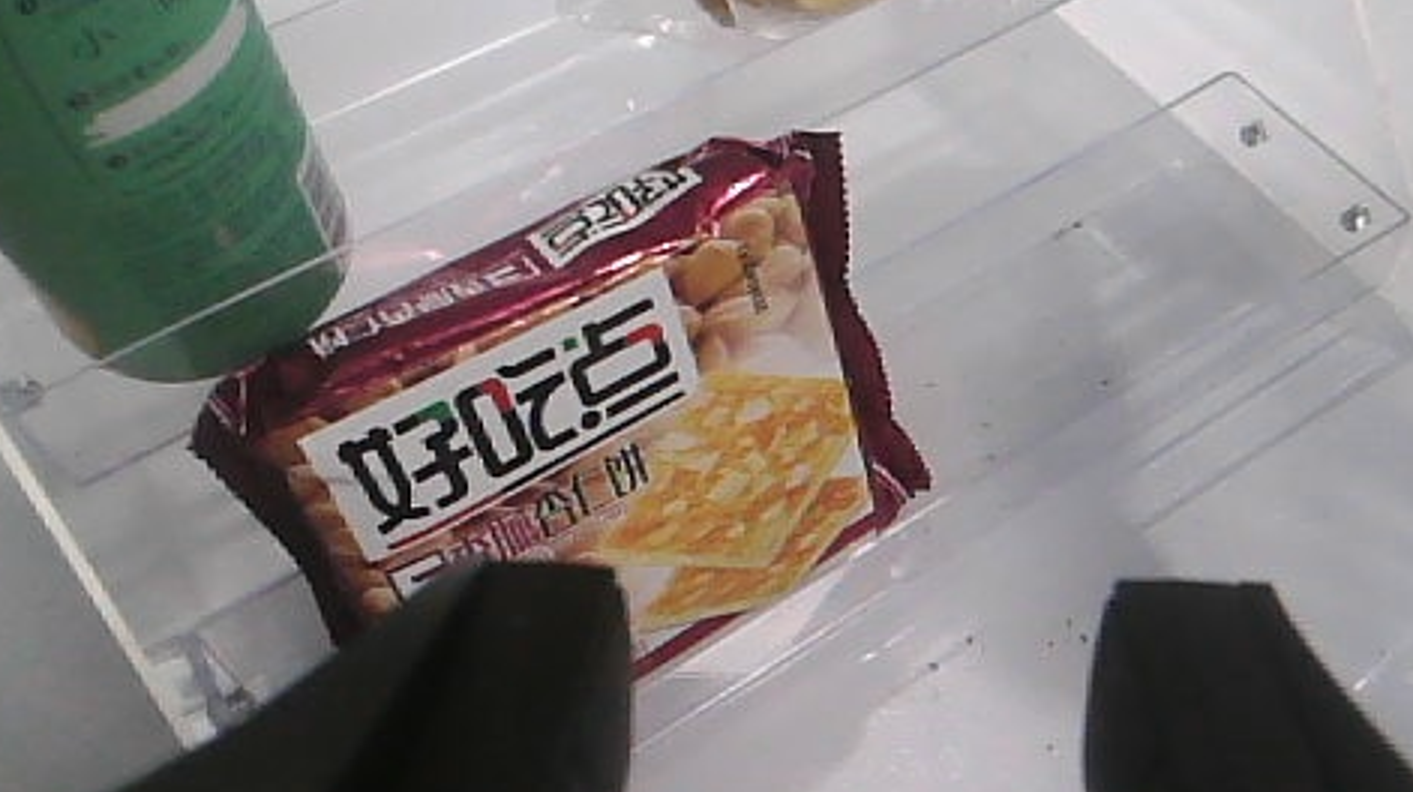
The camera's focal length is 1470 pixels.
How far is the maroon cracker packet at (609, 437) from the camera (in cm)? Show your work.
Real span ≈ 13.6 cm
Opposite edges: (310, 581), (859, 317)
Span in pixels = √((859 - 310)² + (581 - 317)²) = 609 px
Distance from the camera = focal length · real span / span in pixels = 1470 · 13.6 / 609 = 32.8 cm
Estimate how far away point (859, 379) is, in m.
0.368
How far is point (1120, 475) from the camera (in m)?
0.426
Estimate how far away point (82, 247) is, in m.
0.286
